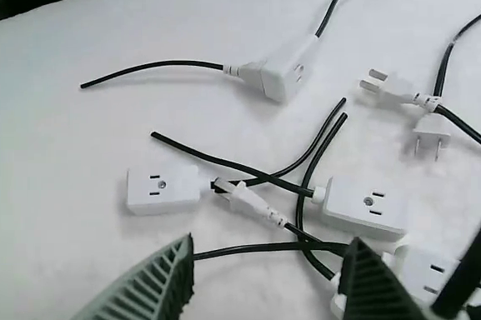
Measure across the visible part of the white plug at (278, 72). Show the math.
True size ≈ 3.6 cm
Edge pixels: (270, 53), (289, 99)
Apparent size = √((289 - 270)² + (99 - 53)²) = 50 px
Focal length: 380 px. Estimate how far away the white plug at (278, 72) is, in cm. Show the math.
Depth = focal length · true size / apparent size = 380 · 3.6 / 50 = 27.4 cm
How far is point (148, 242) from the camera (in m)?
0.252
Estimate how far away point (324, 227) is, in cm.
23.9
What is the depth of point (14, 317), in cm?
24.3
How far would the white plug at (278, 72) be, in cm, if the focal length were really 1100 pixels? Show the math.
Depth = focal length · true size / apparent size = 1100 · 3.6 / 50 = 79.2 cm
